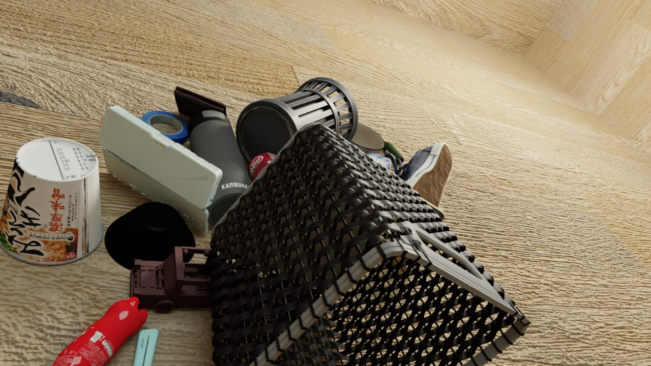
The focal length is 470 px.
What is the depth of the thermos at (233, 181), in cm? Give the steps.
Edge pixels: (202, 111), (226, 211)
Real size across the line of sight: about 17.9 cm
Size in the image = sqrt((226 - 202)^2 + (211 - 111)^2) = 103 px
Distance = focal length * real size / size in the image = 470 * 17.9 / 103 = 81.7 cm
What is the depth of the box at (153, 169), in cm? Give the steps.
Edge pixels: (100, 129), (212, 202)
Real size across the line of sight: about 19.6 cm
Size in the image = sqrt((212 - 100)^2 + (202 - 129)^2) = 134 px
Distance = focal length * real size / size in the image = 470 * 19.6 / 134 = 68.7 cm
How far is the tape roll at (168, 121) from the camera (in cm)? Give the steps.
Edge pixels: (145, 113), (188, 139)
Real size across the line of sight: about 9.5 cm
Size in the image = sqrt((188 - 145)^2 + (139 - 113)^2) = 50 px
Distance = focal length * real size / size in the image = 470 * 9.5 / 50 = 89.3 cm
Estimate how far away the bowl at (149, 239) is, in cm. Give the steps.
Edge pixels: (108, 252), (183, 218)
Real size across the line of sight: about 11.6 cm
Size in the image = sqrt((183 - 108)^2 + (252 - 218)^2) = 82 px
Distance = focal length * real size / size in the image = 470 * 11.6 / 82 = 66.5 cm
